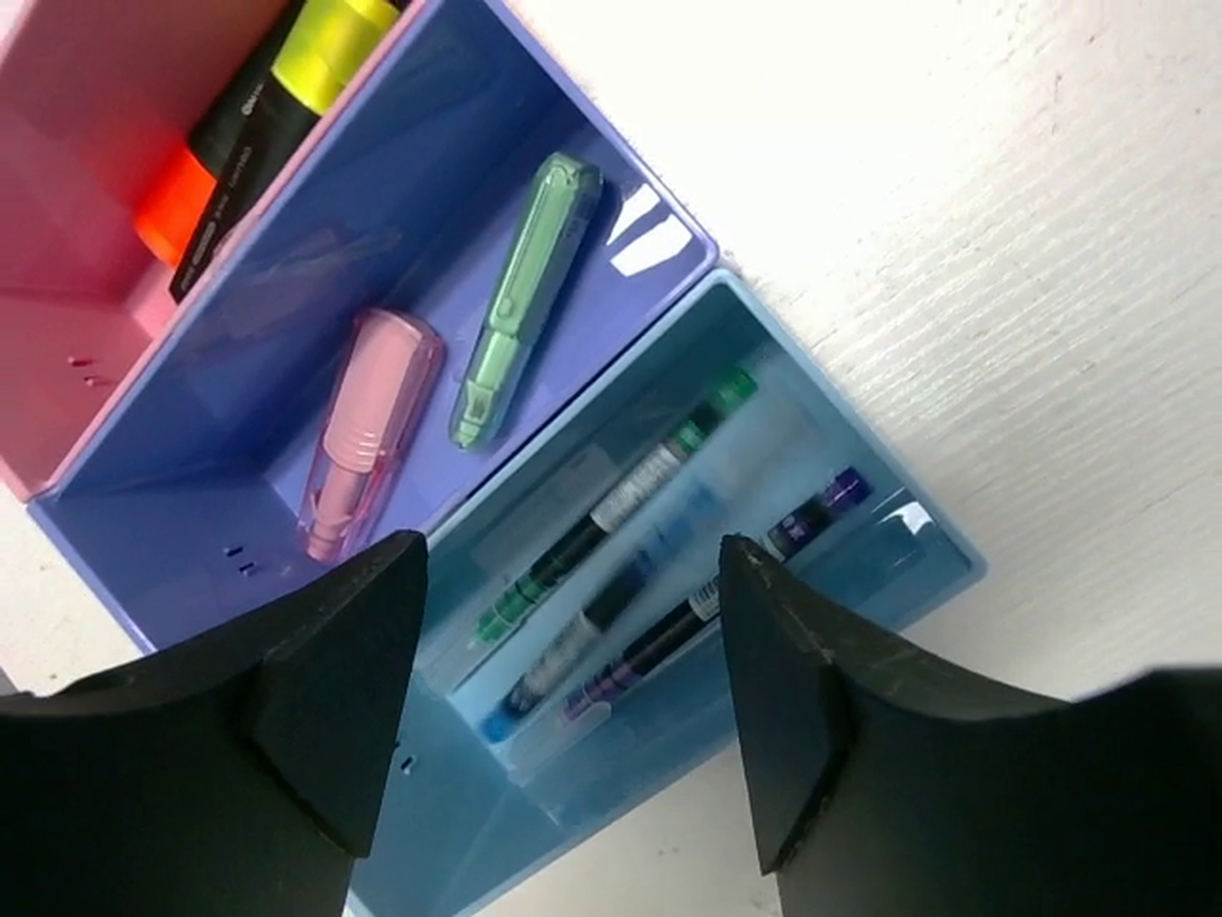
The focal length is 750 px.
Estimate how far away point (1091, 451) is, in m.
0.19
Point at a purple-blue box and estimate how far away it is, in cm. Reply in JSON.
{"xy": [210, 478], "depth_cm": 23.3}
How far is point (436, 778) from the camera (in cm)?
22.4
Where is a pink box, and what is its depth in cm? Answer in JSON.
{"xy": [58, 363], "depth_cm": 21.7}
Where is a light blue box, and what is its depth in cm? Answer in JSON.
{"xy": [869, 574], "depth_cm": 17.3}
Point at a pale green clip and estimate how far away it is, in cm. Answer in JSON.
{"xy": [520, 297], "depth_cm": 19.6}
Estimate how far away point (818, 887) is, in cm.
8.4
